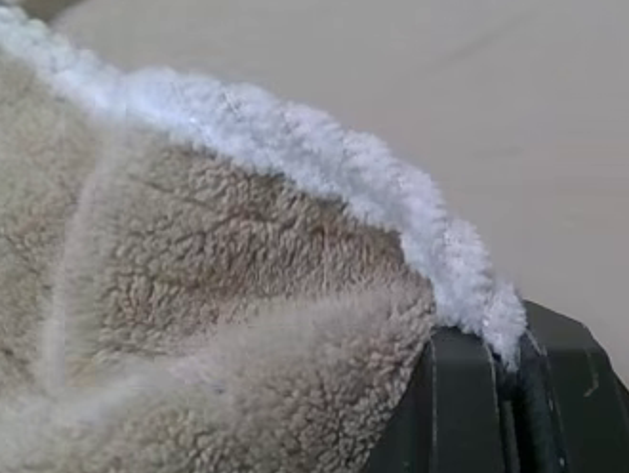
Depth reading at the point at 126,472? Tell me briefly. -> I'd estimate 3.2 in.
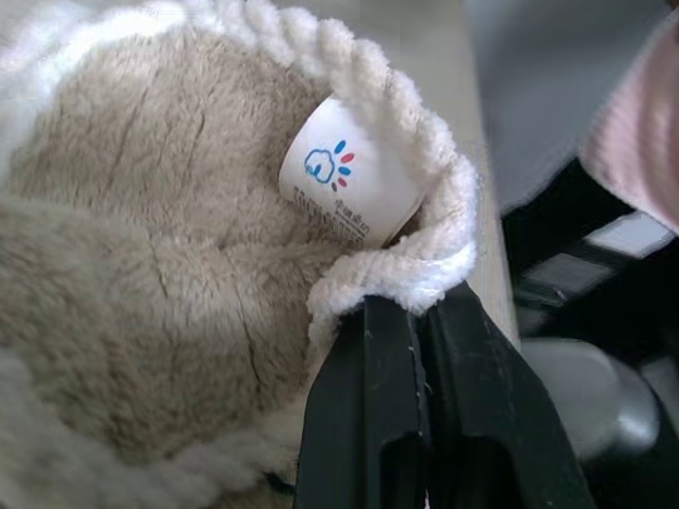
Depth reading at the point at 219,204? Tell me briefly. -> I'd estimate 4.6 in.
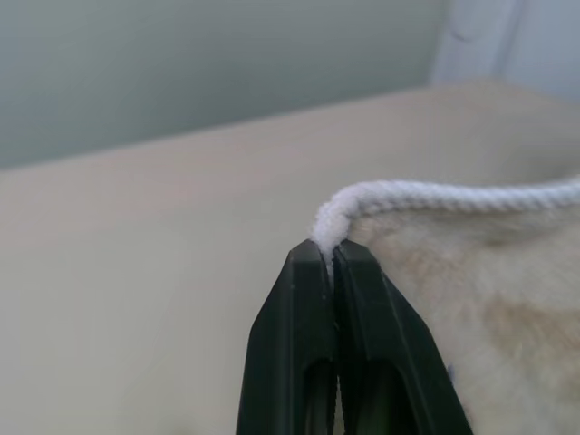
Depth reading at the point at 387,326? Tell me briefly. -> I'd estimate 2.5 in.
